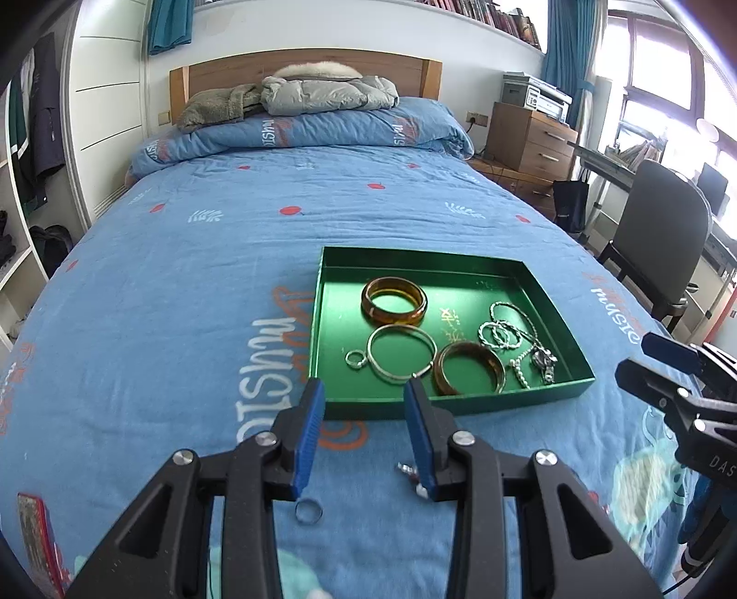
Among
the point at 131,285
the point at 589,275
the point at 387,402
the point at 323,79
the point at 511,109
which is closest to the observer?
the point at 387,402

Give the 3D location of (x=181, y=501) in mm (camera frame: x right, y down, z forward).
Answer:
(-46, 48, 48)

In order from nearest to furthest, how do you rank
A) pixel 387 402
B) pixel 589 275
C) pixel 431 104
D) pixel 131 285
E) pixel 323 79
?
1. pixel 387 402
2. pixel 131 285
3. pixel 589 275
4. pixel 323 79
5. pixel 431 104

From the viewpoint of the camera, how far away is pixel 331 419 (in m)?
0.22

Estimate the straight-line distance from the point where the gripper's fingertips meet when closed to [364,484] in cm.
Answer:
11.3

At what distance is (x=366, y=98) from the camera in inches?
36.94

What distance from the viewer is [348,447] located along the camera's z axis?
8.17 inches

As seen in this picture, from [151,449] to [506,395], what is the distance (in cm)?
31.8

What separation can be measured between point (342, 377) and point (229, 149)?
113.1 centimetres

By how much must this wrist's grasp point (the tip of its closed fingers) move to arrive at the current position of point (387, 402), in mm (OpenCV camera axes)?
(17, 34, 73)

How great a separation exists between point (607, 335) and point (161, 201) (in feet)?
3.30

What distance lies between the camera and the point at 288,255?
1.286 feet

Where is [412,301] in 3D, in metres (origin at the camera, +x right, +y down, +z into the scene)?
(0.058, -0.011, 0.337)

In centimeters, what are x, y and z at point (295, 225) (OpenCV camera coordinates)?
(-11.9, -14.7, 46.3)

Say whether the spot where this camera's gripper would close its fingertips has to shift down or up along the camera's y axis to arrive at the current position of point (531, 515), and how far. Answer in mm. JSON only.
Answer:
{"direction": "down", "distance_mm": 21}

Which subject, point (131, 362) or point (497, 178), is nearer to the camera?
point (131, 362)

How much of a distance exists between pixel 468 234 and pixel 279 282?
1.196 feet

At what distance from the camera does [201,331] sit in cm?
27.8

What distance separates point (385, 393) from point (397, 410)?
1.27 inches

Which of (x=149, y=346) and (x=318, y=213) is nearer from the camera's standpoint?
(x=149, y=346)

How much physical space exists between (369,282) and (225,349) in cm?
18.0

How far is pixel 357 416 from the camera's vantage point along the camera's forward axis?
0.720 feet

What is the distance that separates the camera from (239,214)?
49.1cm

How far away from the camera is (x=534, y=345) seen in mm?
296

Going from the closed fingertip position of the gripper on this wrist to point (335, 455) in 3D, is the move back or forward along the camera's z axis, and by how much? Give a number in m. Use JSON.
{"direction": "forward", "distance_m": 0.071}

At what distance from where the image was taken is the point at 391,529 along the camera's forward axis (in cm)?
16.2

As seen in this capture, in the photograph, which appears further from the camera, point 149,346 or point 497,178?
point 497,178
